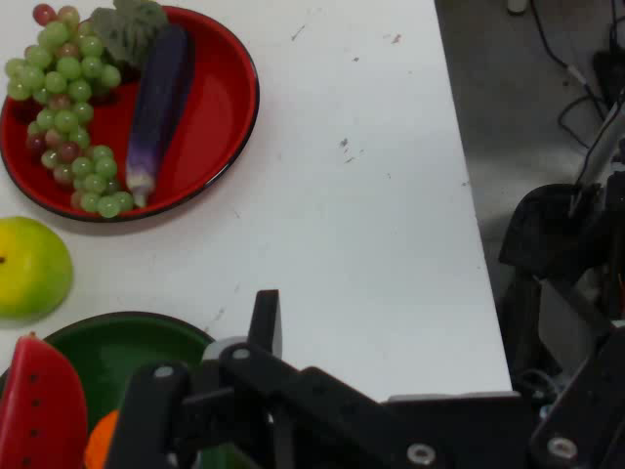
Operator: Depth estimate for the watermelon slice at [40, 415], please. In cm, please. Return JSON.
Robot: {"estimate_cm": 39.7}
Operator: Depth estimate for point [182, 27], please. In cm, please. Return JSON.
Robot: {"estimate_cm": 57.9}
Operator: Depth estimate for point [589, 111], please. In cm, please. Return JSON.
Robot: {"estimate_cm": 121.3}
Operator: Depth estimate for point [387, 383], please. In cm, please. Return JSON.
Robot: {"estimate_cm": 45.1}
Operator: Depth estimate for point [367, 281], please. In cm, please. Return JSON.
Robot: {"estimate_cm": 48.9}
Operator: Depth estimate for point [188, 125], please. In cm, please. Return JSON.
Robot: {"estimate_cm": 57.0}
